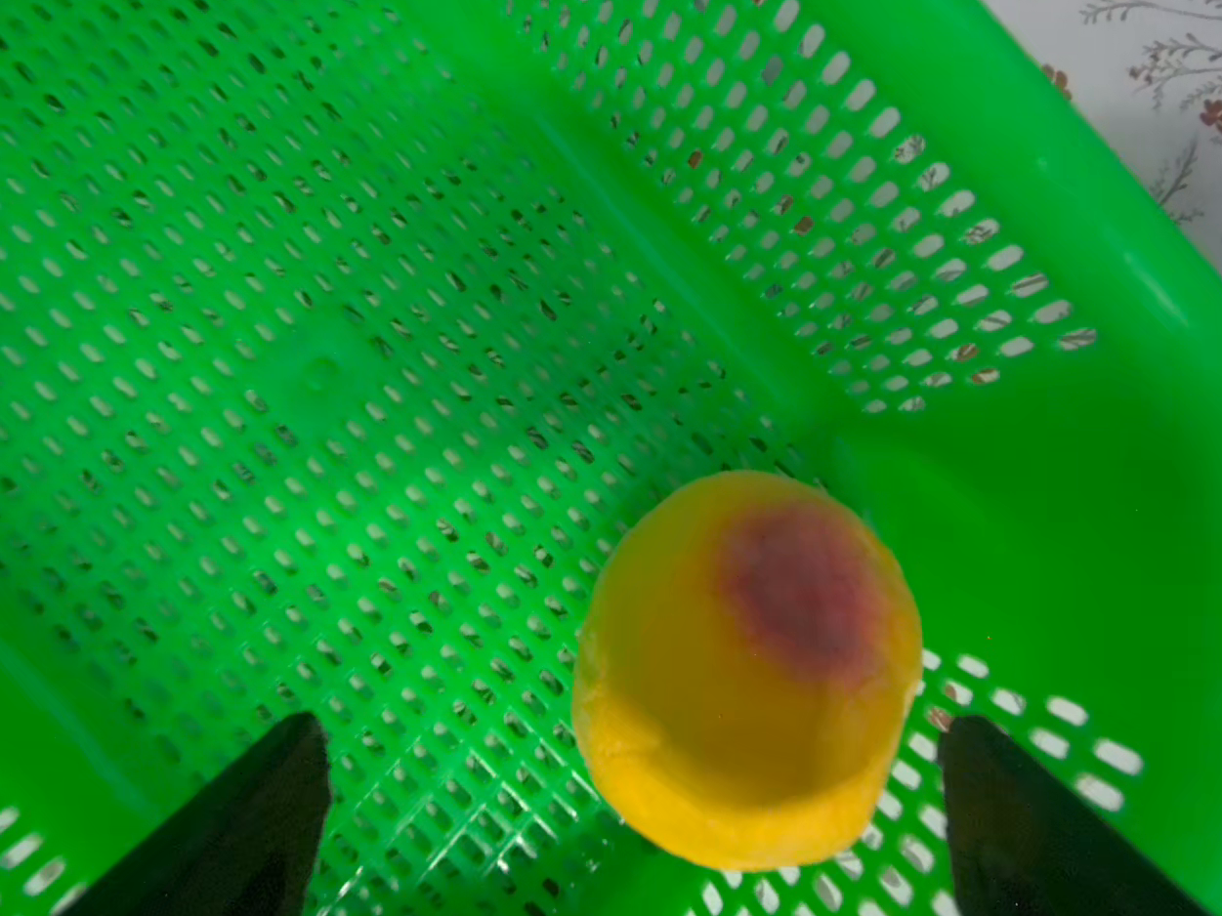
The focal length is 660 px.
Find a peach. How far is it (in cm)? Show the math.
Location: (750, 676)
Edge pixels: (585, 620), (904, 725)
Size in the image = √((904 − 585)² + (725 − 620)²) = 336 px
True size ≈ 6.2 cm
Depth = focal length × true size / size in the image = 660 × 6.2 / 336 = 12.2 cm
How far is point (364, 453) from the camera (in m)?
0.17
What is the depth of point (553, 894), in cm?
16.9
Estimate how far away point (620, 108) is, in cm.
18.4
